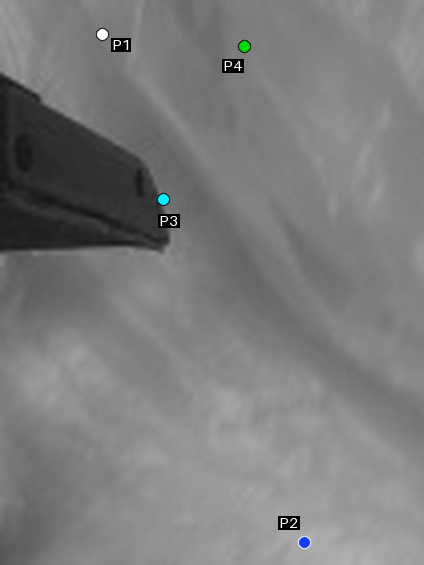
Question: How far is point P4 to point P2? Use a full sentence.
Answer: Point P4 and point P2 sit about 2.8 inches from each other.

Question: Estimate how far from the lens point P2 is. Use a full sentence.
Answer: The depth of point P2 is 5.0 inches.

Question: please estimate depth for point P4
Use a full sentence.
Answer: Along the camera's viewing axis, point P4 is 4.2 inches out.

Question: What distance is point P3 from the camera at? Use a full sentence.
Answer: Point P3 has a depth from the camera of 4.1 inches.

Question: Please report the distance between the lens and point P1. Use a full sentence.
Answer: From where the picture was taken, point P1 is about 3.9 inches away.

